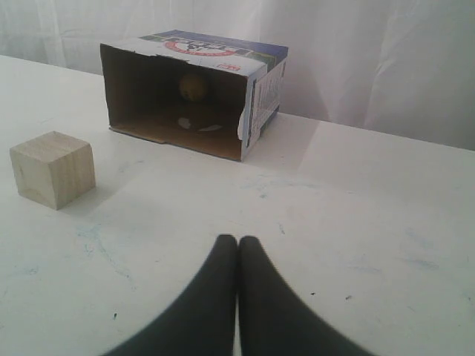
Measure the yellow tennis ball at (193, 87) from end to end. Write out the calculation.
True span ≈ 5.4 cm
Edge pixels: (193, 73), (193, 101)
Span in pixels = 101 − 73 = 28 px
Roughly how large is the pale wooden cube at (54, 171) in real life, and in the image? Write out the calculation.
True span ≈ 9.2 cm
Edge pixels: (46, 134), (63, 205)
Span in pixels = √((63 − 46)² + (205 − 134)²) = 73 px
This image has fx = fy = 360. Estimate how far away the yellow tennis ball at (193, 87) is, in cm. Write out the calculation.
Distance from the camera = focal length × true span ÷ span in pixels = 360 × 5.4 ÷ 28 = 69.4 cm
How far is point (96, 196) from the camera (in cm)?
45.5
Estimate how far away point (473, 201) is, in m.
0.514
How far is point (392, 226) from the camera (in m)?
0.449
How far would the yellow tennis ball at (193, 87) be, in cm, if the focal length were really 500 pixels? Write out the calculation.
Distance from the camera = focal length × true span ÷ span in pixels = 500 × 5.4 ÷ 28 = 96.4 cm
